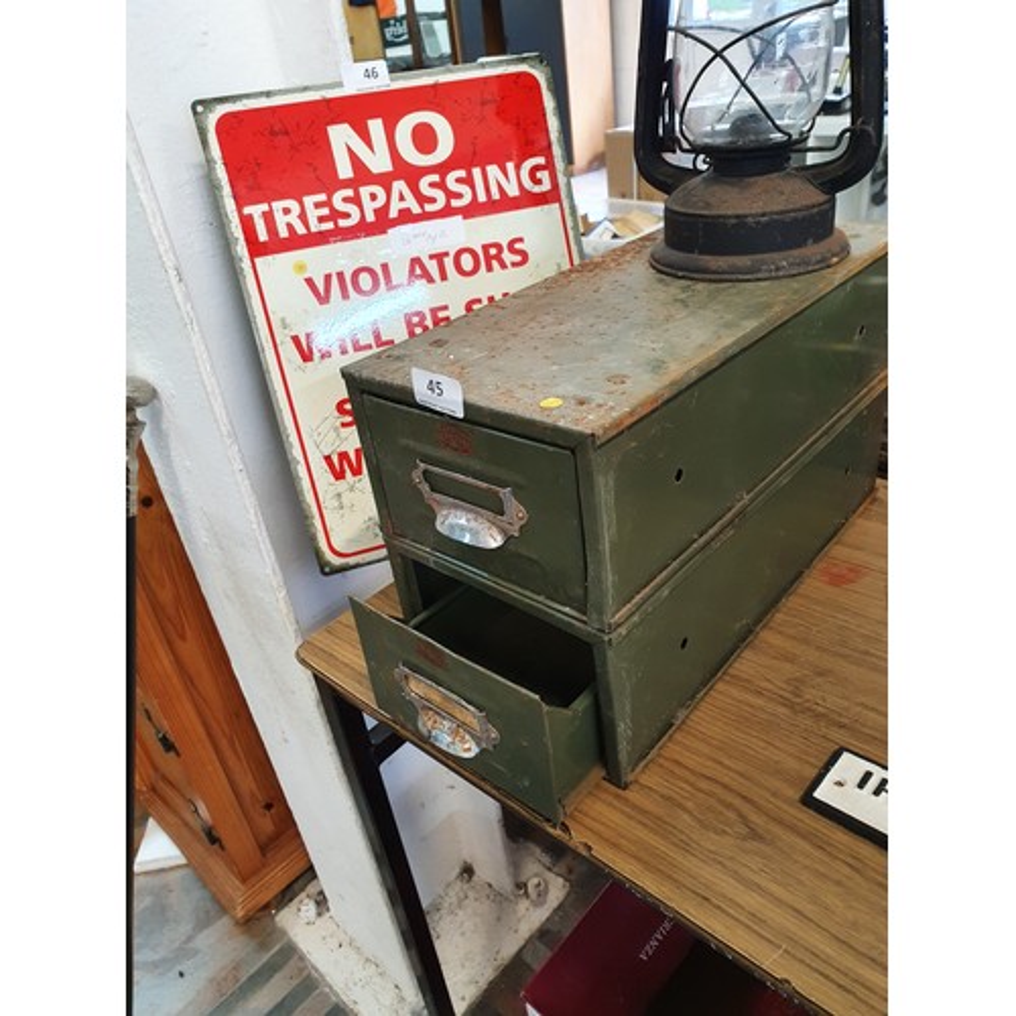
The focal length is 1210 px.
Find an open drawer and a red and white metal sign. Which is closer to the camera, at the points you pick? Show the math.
Open drawer: pixel (490, 691), depth ≈ 74.5 cm
Red and white metal sign: pixel (381, 240), depth ≈ 94.4 cm
Compare the depths: 74.5 < 94.4
Closer to the camera: open drawer
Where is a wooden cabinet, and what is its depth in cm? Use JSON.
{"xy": [200, 732], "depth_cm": 125.6}
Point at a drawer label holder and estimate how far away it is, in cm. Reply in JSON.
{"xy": [468, 513], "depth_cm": 76.7}
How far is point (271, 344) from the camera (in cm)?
91.4
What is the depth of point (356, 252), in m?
0.94
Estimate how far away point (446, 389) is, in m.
0.73
